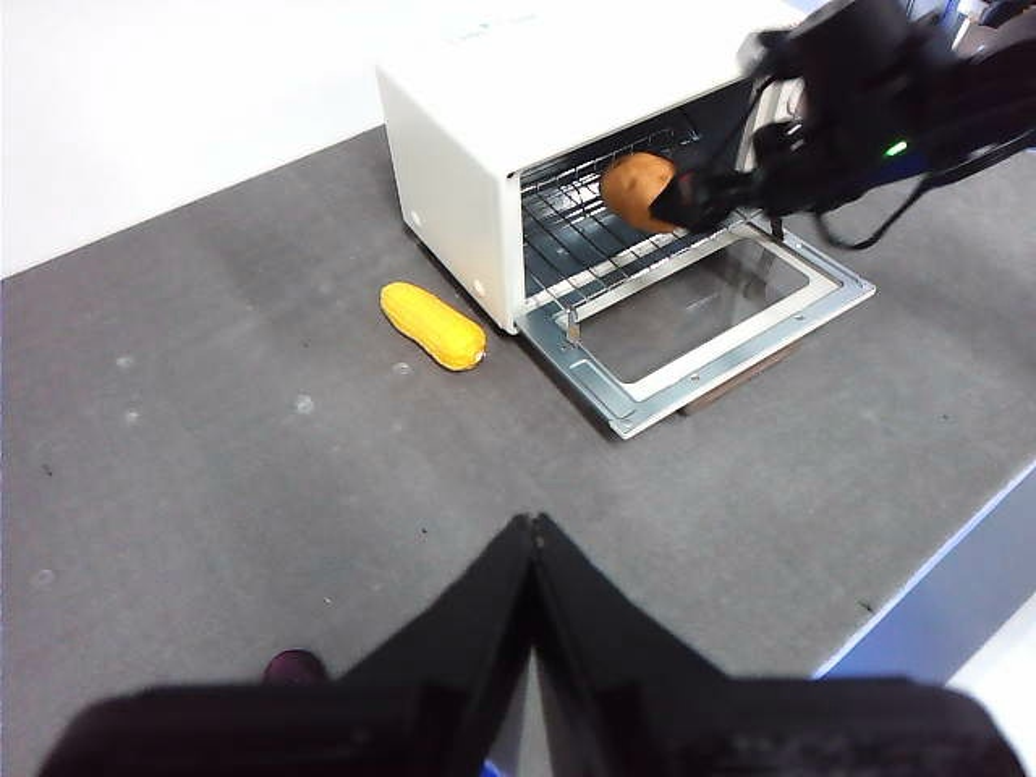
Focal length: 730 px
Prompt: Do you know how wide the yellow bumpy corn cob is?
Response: 4.4 centimeters

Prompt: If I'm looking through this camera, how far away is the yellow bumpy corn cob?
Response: 64.4 centimeters

